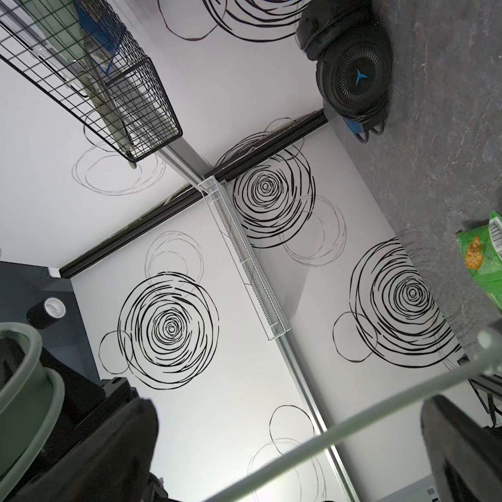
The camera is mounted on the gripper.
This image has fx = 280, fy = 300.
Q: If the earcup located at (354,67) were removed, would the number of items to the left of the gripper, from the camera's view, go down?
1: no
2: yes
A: 1
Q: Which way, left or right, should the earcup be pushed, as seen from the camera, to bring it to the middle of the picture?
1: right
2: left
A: 2
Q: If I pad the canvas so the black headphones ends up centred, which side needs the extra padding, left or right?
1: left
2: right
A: 2
